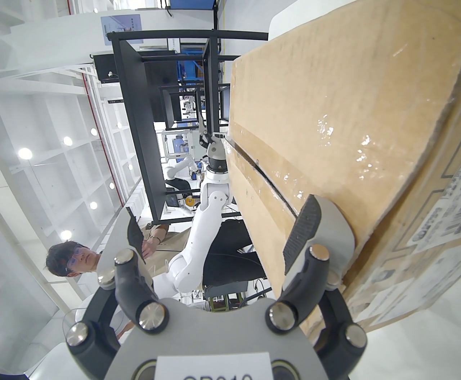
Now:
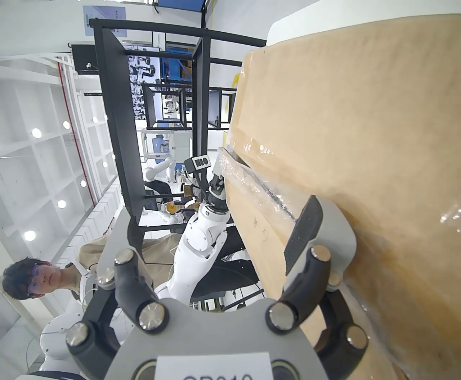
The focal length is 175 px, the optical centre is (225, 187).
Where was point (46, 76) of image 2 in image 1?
[72, 87]
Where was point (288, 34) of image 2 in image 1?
[288, 26]
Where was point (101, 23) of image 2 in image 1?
[117, 36]
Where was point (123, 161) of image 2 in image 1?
[145, 162]
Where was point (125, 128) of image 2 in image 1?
[145, 131]
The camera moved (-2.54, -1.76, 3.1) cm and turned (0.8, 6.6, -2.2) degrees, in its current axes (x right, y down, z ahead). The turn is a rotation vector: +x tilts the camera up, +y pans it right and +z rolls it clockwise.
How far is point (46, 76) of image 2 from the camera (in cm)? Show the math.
In image 1: (72, 87)
Lens distortion: too large to triangulate
Depth by eye ≈ 355.8 cm
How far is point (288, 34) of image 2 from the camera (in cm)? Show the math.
In image 1: (288, 26)
Lens distortion: too large to triangulate
Depth by eye ≈ 37.9 cm
